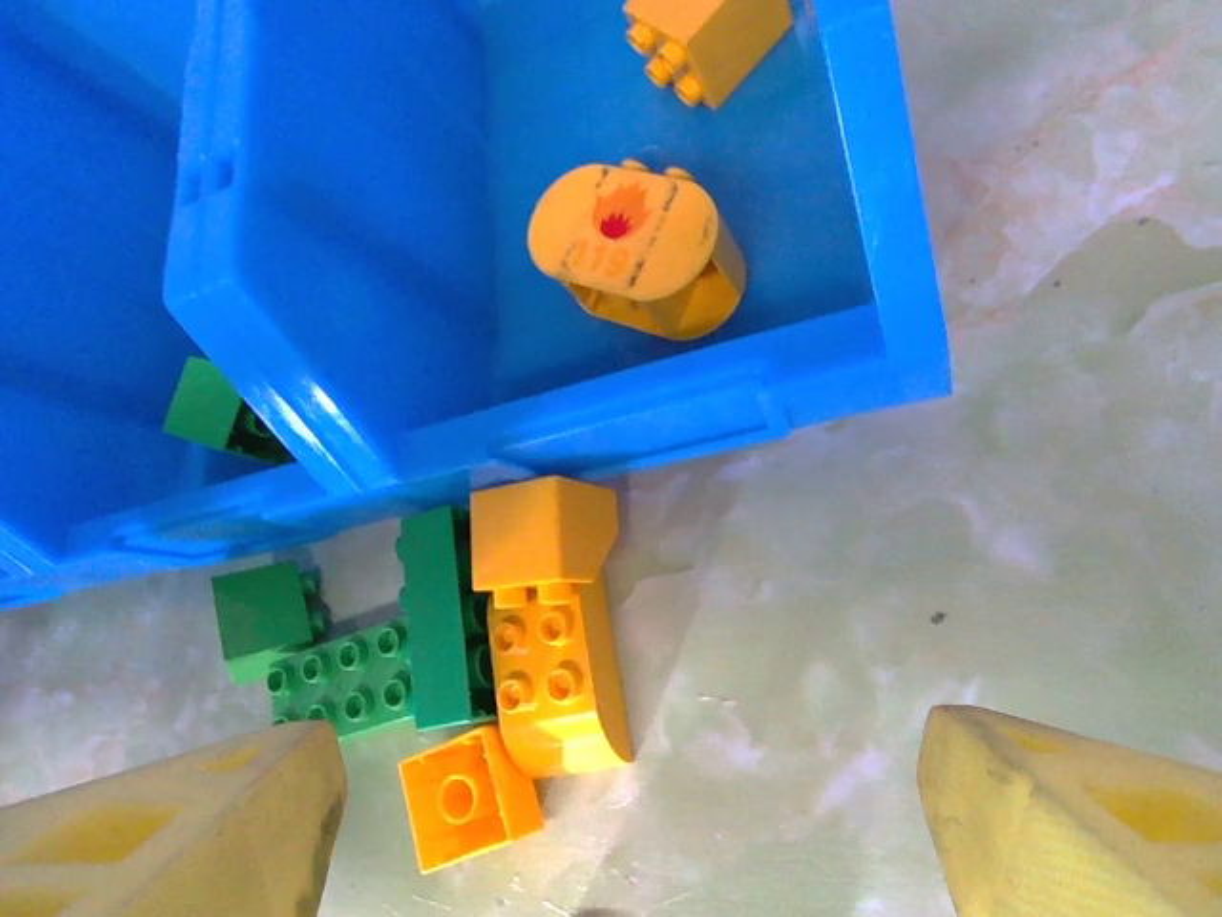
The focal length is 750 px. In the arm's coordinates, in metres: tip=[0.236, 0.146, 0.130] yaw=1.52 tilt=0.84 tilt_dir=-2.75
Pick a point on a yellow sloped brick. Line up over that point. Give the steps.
Yellow sloped brick: at (545, 535)
Going straight down, the gripper lands at: (824, 715)
Gap right in the image ~ -0.063 m
Gap up in the image ~ 0.049 m
Image right, in the arm's axes = (cos(yaw), sin(yaw)) = (cos(1.52), sin(1.52)) = (0.051, 0.999)
Image up, in the arm's axes = (-sin(yaw), cos(yaw)) = (-0.999, 0.051)
Move = gap right * image right + gap up * image up = -0.063 * (0.051, 0.999) + 0.049 * (-0.999, 0.051) = (-0.052, -0.060) m
Target = tip + move = (0.236, 0.146) + (-0.052, -0.060) = (0.184, 0.086) m
Length of the move = sqrt((-0.052)**2 + (-0.060)**2) = 0.079 m
Lined up before moving (within 0.02 m)? 0.079 >= 0.02, so no
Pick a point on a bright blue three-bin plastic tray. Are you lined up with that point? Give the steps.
Bright blue three-bin plastic tray: at (631, 417)
Going straight down, the gripper lands at: (824, 715)
Gap right in the image ~ -0.030 m
Gap up in the image ~ 0.072 m
Image right, in the arm's axes = (cos(yaw), sin(yaw)) = (cos(1.52), sin(1.52)) = (0.051, 0.999)
Image up, in the arm's axes = (-sin(yaw), cos(yaw)) = (-0.999, 0.051)
Move = gap right * image right + gap up * image up = -0.030 * (0.051, 0.999) + 0.072 * (-0.999, 0.051) = (-0.073, -0.026) m
Target = tip + move = (0.236, 0.146) + (-0.073, -0.026) = (0.163, 0.120) m
Length of the move = sqrt((-0.073)**2 + (-0.026)**2) = 0.077 m
Lined up (within 0.02 m)? 0.077 >= 0.02, so no
